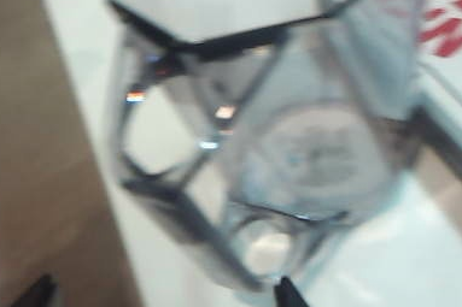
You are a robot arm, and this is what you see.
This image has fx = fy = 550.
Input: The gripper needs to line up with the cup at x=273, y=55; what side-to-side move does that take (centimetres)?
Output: right by 1.9 cm
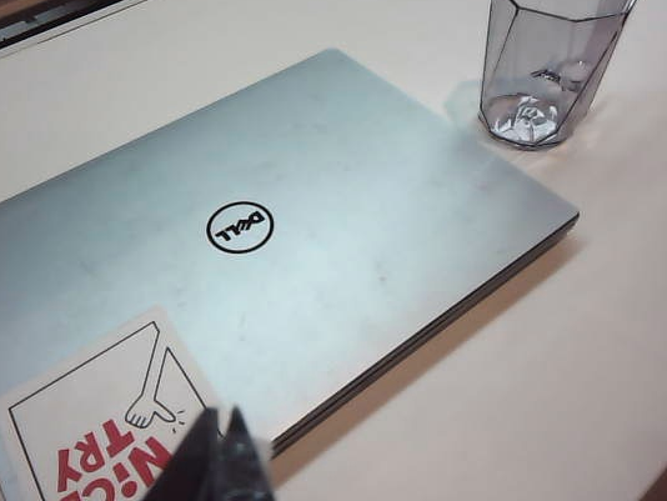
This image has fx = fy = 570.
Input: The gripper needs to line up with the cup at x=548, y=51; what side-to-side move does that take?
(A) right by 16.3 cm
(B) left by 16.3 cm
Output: A
